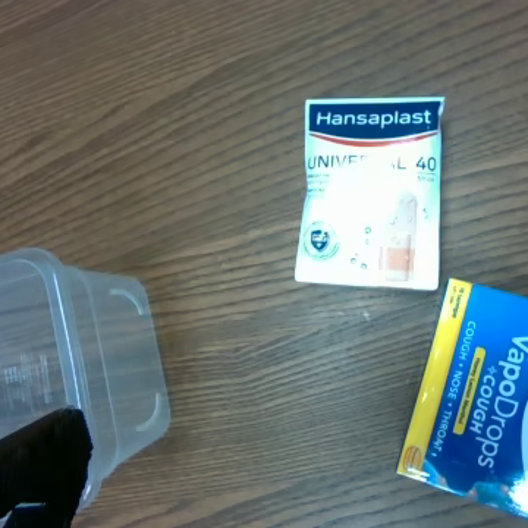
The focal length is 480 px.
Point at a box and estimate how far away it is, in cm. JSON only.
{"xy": [515, 345], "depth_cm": 24.8}
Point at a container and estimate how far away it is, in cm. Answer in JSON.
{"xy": [11, 339], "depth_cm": 35.2}
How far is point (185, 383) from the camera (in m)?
0.319
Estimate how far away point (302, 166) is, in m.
0.312
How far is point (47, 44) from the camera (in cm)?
36.6
